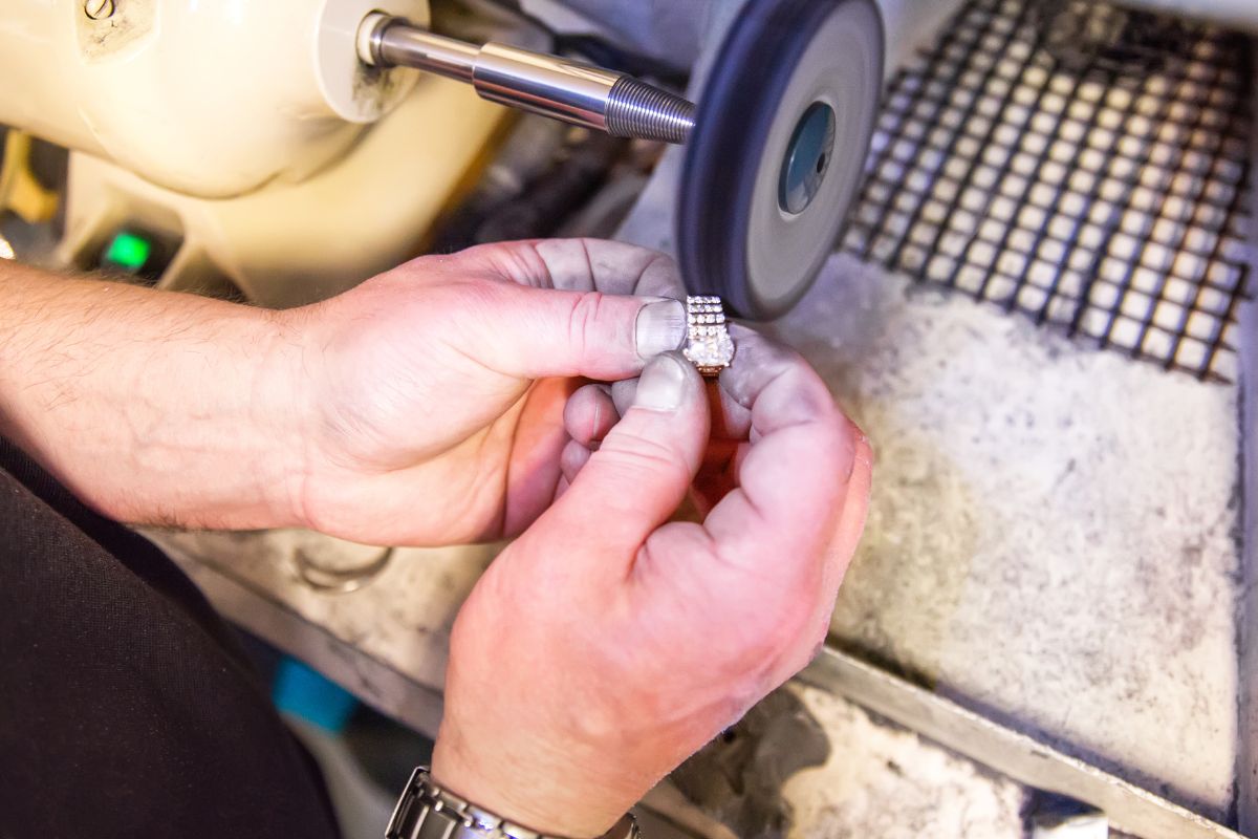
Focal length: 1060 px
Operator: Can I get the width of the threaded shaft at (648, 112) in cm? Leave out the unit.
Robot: 1.7
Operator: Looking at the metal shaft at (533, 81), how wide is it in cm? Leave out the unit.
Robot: 1.9
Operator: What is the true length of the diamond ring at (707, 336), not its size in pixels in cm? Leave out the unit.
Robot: 2.4
